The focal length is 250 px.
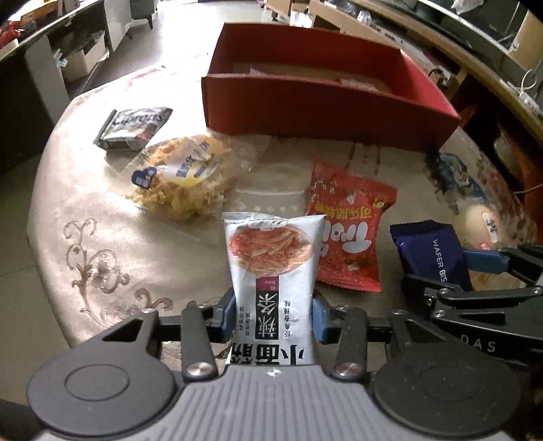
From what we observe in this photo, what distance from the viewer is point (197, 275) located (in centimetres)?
16.7

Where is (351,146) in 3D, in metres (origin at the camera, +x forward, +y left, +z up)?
(0.244, -0.081, 0.093)

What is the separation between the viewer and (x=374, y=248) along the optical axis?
0.172m

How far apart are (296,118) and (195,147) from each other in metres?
0.097

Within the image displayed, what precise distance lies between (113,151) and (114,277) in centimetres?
13.3

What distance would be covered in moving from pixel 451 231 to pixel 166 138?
0.816 feet

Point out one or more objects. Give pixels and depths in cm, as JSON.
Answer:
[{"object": "open red cardboard box", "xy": [326, 102], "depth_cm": 19.8}]

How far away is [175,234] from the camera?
0.178 meters

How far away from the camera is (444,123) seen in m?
0.211

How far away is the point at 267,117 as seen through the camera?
0.695 feet

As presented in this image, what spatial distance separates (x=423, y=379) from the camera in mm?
49

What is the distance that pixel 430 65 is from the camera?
36.8 centimetres

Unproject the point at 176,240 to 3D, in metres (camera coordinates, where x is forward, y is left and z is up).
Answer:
(0.177, 0.072, -0.003)

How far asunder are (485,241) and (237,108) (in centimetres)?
25.9

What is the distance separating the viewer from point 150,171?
6.26 inches

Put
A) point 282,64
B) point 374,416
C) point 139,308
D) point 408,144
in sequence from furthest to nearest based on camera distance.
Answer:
point 282,64, point 408,144, point 139,308, point 374,416

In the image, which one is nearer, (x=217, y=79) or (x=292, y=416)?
(x=292, y=416)

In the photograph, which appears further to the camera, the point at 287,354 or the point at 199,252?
the point at 199,252
